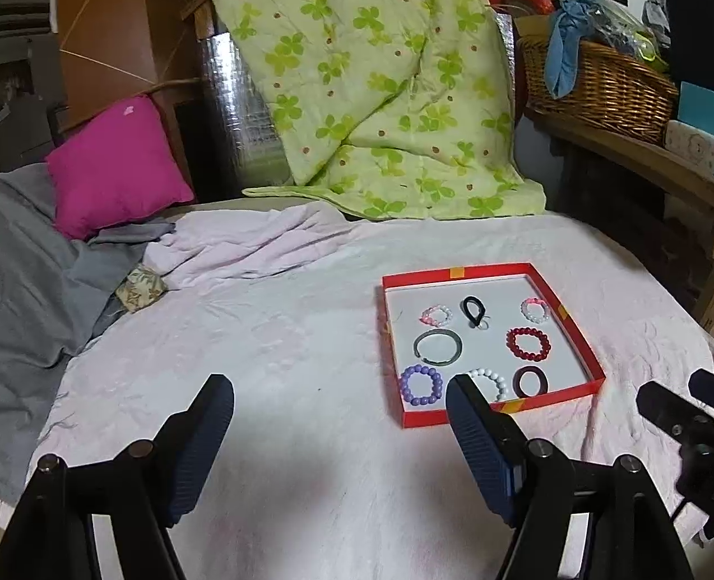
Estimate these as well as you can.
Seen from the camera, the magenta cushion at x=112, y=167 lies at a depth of 0.664 m.
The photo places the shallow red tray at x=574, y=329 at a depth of 0.416 m.
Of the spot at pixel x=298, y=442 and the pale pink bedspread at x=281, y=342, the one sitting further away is the pale pink bedspread at x=281, y=342.
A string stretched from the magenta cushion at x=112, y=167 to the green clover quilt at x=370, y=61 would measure 0.755 m.
